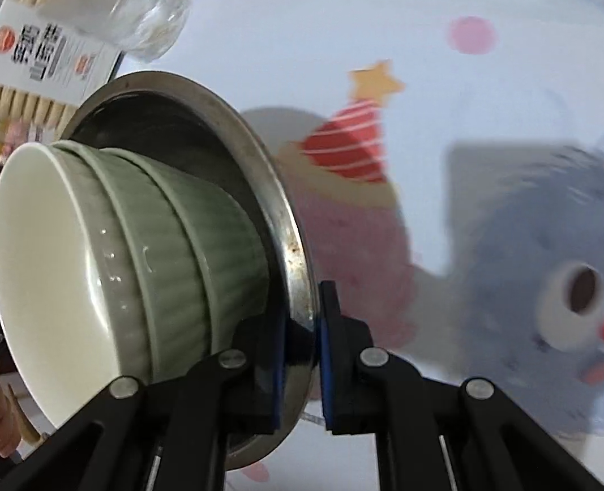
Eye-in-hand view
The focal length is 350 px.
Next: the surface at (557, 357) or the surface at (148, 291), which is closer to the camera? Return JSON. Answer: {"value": "surface at (148, 291)"}
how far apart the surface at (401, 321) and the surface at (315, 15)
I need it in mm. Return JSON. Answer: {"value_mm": 193}
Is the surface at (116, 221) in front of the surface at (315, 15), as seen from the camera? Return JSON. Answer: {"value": true}
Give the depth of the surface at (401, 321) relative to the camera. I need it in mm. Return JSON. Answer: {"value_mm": 178}
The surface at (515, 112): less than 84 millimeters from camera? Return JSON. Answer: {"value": false}
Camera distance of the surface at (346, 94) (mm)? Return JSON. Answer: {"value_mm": 182}
